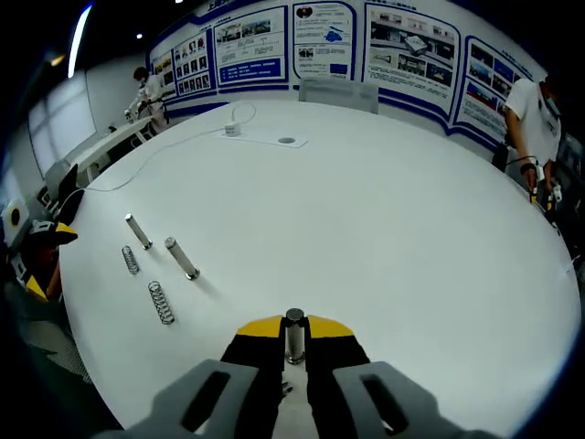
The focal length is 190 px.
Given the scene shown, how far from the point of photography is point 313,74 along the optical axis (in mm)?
1630

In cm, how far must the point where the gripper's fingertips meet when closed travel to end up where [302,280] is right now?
6.4

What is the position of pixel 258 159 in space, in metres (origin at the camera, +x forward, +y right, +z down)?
(0.372, -0.077, -0.135)

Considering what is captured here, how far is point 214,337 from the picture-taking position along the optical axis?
144 mm

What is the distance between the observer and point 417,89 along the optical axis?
1252 millimetres

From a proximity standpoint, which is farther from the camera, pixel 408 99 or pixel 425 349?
pixel 408 99

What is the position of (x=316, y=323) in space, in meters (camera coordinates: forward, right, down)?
(0.095, 0.011, 0.053)

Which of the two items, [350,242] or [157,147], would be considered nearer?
[350,242]

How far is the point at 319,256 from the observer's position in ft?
0.689

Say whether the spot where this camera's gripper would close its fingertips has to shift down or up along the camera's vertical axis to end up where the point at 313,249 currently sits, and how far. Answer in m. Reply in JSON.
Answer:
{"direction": "up", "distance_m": 0.035}

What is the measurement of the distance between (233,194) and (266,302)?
18.4 centimetres

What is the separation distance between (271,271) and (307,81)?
104.3 centimetres

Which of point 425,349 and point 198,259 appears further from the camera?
point 198,259

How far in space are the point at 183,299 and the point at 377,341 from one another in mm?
197

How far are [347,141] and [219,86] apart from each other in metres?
2.818

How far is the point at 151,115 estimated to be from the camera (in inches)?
63.06

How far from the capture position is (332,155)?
15.11 inches

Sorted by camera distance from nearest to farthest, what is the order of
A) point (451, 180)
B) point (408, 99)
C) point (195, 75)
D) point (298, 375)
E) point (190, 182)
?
point (298, 375) < point (190, 182) < point (451, 180) < point (408, 99) < point (195, 75)

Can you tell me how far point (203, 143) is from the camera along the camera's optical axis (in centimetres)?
47.0

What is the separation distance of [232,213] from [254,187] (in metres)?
0.066

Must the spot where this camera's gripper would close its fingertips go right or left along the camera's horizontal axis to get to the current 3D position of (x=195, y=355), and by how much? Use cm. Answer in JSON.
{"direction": "left", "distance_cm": 9.6}

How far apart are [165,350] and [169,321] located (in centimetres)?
3.3

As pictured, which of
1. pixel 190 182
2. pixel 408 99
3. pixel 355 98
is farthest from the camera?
pixel 408 99

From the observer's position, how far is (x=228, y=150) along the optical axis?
414 millimetres

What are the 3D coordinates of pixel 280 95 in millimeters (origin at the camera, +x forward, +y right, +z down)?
(1981, -197, -1607)

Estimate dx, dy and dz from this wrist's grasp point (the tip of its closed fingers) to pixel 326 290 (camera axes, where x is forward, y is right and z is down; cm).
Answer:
(5.6, 2.6, 0.2)

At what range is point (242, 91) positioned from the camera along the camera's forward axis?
211.5 cm
